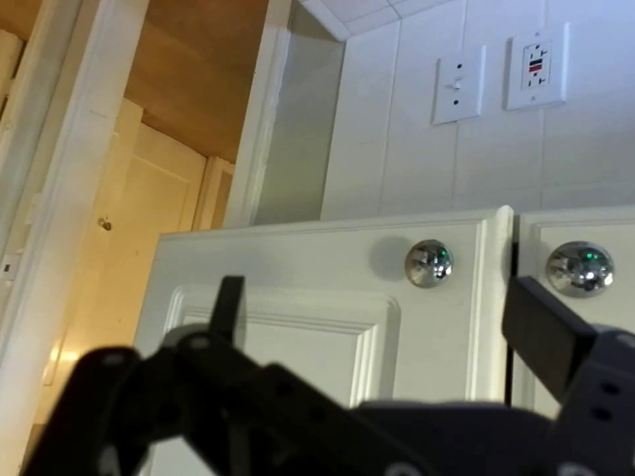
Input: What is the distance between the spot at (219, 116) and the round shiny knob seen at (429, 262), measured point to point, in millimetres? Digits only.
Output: 2933
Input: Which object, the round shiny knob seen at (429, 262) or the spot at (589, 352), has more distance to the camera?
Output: round shiny knob seen at (429, 262)
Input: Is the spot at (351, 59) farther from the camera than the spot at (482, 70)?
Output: yes
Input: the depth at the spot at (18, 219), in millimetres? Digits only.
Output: 1633
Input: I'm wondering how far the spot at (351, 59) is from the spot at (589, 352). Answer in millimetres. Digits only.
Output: 823
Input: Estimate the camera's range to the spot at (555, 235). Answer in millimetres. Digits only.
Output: 281
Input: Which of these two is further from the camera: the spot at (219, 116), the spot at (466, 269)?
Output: spot at (219, 116)
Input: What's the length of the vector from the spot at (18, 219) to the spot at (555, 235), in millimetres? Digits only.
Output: 1795
